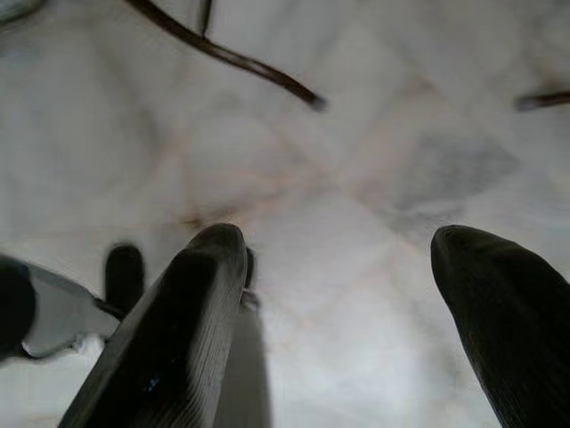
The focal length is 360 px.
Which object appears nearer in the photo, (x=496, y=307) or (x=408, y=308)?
(x=496, y=307)

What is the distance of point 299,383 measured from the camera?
625mm

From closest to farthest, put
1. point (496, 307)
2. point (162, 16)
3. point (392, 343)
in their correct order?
point (496, 307)
point (162, 16)
point (392, 343)

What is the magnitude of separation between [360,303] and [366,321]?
32mm

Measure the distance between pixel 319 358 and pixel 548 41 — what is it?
35.43 inches

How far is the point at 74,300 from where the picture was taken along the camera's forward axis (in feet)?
1.285

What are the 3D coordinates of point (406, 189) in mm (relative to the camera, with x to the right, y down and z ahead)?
(214, -39, 640)

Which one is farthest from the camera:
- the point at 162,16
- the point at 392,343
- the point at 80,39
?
the point at 80,39

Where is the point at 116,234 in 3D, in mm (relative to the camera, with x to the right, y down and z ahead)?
(-303, 40, 643)

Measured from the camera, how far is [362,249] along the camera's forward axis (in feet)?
2.083

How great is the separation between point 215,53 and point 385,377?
595 mm

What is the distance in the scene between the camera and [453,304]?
8.6 cm

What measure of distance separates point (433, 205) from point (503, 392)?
61.4 cm

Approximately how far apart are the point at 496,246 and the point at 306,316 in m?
0.582

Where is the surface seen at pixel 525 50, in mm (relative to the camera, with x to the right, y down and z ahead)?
(567, -382, 853)

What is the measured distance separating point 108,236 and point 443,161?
2.041ft

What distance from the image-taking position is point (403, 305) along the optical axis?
0.628 meters

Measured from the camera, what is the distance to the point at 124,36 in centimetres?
81.6

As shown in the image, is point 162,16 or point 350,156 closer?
point 162,16

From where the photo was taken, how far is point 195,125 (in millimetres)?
656

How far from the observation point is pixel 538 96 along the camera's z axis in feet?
2.660

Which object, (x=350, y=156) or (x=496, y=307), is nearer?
(x=496, y=307)

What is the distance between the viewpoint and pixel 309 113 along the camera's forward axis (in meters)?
0.649
